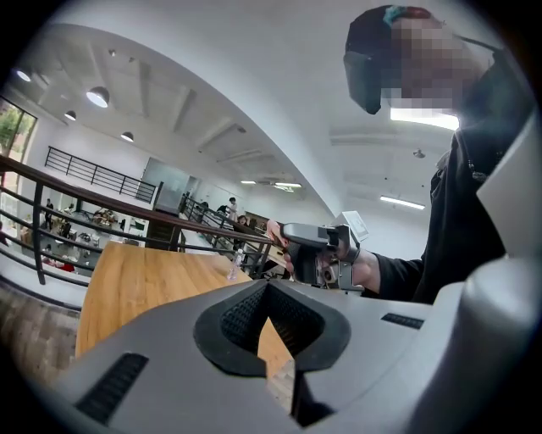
quick q: the spot at pixel (306, 155) under 0.9 meters from the cam?
no

quick q: the spot at pixel (388, 223) under 7 meters from the cam?
yes

quick q: the spot at pixel (183, 138) under 7 meters from the cam?
yes

quick q: the spot at pixel (183, 262) under 0.9 meters from the cam?
yes

quick q: the spot at pixel (206, 114) under 4 meters from the cam?
yes

quick q: the spot at pixel (157, 167) under 1.8 meters from the cam?
no

How far from the camera would you say the spot at pixel (216, 134) is (m)?
3.04

I want to know how far the spot at pixel (183, 262) is from the spot at pixel (157, 167). I need it in m.
5.35

